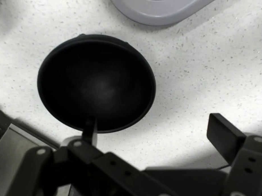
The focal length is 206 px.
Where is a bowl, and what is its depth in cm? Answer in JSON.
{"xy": [100, 87], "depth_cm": 26.5}
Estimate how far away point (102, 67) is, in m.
0.245
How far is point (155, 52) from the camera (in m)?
0.252
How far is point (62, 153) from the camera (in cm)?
11.2
